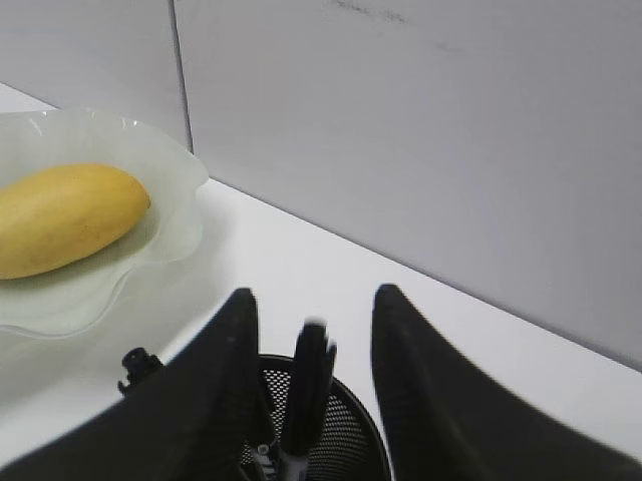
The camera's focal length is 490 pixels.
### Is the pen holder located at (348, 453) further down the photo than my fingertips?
Yes.

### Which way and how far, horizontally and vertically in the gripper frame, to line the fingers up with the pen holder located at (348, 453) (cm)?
Shift 1.0 centimetres to the right and 6.8 centimetres down.

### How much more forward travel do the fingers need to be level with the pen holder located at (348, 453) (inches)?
Roughly 0.8 inches ahead of the tips.

